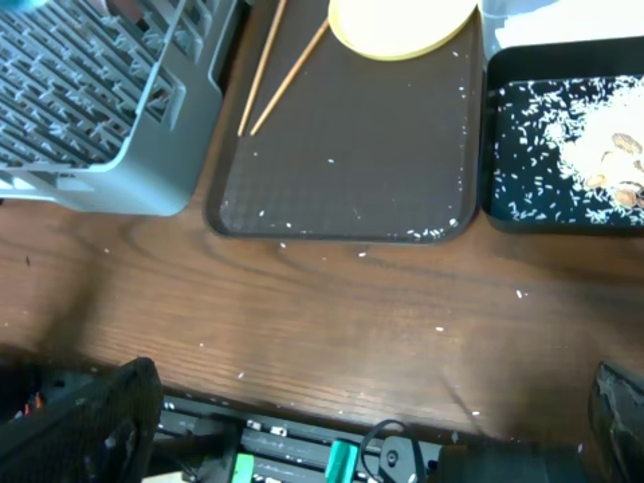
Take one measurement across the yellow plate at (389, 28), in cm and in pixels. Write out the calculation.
Physical size: about 15.3 cm
Edges: (332, 30), (459, 30)
Size in the image = 459 - 332 = 127 px
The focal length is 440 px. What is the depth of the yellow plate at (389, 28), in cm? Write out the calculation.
Distance from the camera = focal length * physical size / size in the image = 440 * 15.3 / 127 = 53.0 cm
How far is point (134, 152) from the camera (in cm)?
44.0
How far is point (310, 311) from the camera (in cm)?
41.9
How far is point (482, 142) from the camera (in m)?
0.415
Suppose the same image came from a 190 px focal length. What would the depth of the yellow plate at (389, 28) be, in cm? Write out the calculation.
Distance from the camera = focal length * physical size / size in the image = 190 * 15.3 / 127 = 22.9 cm
